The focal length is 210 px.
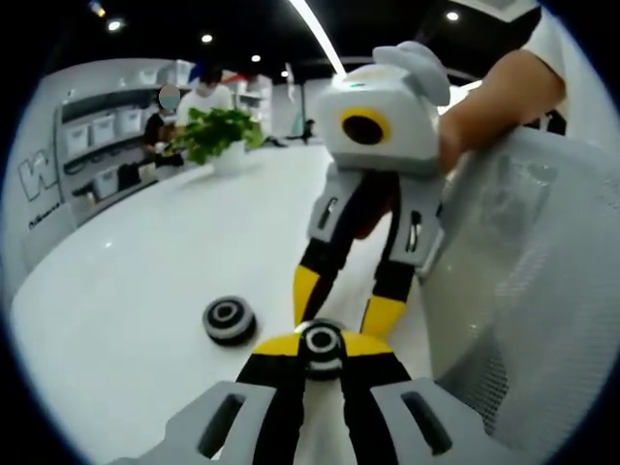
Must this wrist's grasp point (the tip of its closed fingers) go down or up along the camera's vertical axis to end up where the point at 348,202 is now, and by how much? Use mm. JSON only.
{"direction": "up", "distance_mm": 84}

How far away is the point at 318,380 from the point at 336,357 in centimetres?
2.3

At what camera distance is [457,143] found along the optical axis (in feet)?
0.488

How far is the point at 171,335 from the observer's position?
13.5 centimetres

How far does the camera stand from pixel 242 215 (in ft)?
1.177

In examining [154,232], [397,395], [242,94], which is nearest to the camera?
[397,395]

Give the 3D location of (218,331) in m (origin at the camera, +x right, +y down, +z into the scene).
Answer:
(-0.072, 0.069, 0.127)

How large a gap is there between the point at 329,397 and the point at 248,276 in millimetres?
149

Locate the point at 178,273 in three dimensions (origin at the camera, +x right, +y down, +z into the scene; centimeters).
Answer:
(-17.2, 4.5, 21.2)

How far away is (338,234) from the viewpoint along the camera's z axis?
0.479 feet

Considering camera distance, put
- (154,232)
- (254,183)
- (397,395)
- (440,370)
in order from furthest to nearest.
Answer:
1. (254,183)
2. (154,232)
3. (440,370)
4. (397,395)

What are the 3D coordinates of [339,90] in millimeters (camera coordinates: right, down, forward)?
(12, -77, 88)

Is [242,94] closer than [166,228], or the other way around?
[166,228]

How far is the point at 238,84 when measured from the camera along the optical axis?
257.6 cm

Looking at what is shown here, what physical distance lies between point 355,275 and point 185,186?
2.471 ft

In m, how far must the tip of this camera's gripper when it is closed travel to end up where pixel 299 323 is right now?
0.029

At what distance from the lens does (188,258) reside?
0.797 feet

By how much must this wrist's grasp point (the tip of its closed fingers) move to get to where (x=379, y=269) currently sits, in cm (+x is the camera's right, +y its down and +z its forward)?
(3.4, -3.9, 0.4)

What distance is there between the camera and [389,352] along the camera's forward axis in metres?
0.077

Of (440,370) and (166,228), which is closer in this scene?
(440,370)

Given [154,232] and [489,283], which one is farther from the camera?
[154,232]

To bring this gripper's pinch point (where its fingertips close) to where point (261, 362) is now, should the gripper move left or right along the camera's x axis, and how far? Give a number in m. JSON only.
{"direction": "left", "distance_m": 0.027}

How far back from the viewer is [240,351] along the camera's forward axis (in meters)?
0.132

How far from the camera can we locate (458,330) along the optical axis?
136 mm

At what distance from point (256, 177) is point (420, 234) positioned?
2.022ft

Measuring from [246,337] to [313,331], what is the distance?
55mm

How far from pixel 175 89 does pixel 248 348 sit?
2753mm
